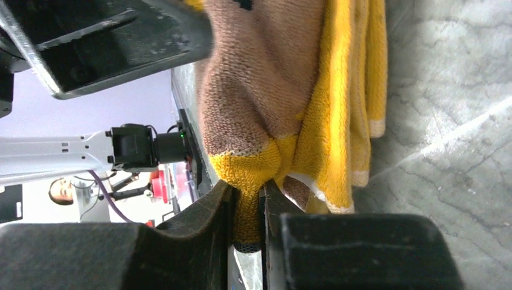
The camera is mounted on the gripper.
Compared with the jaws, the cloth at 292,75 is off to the right.
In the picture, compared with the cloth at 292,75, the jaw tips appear lower.
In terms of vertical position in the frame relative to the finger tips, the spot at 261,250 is further down.
